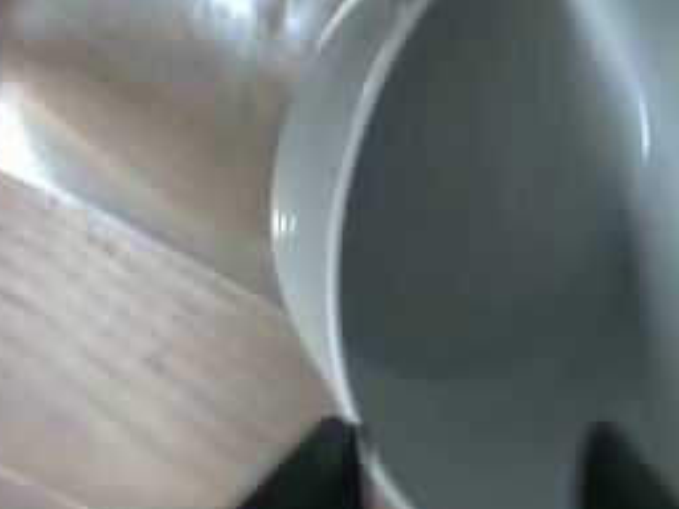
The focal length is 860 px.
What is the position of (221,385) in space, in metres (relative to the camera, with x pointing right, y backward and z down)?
(-0.032, -0.254, 0.036)

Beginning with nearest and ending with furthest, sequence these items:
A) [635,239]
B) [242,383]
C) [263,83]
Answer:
[635,239], [263,83], [242,383]

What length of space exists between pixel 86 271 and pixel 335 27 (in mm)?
100

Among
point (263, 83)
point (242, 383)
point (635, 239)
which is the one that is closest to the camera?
point (635, 239)

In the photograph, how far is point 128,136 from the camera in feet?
0.750

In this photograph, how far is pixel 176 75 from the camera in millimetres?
222

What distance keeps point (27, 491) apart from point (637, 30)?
0.215 meters

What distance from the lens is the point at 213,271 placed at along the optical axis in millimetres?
241

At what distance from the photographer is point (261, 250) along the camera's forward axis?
0.777 feet

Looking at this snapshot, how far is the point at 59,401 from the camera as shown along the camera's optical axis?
10.24 inches

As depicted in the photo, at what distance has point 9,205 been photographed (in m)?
0.239

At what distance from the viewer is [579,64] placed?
18.5 centimetres

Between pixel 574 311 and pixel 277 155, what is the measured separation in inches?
3.28

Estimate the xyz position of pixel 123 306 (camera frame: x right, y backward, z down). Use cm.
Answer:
(-5.8, -24.7, 1.3)

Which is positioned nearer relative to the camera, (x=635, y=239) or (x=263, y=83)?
(x=635, y=239)

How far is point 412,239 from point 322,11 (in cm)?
6.3

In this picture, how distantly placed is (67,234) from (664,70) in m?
0.159

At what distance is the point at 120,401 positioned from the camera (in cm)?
25.9

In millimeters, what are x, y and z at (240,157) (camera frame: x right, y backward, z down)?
(-25, -228, -26)

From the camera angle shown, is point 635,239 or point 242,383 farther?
point 242,383

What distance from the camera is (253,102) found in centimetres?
22.3

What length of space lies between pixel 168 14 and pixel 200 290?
0.243 feet
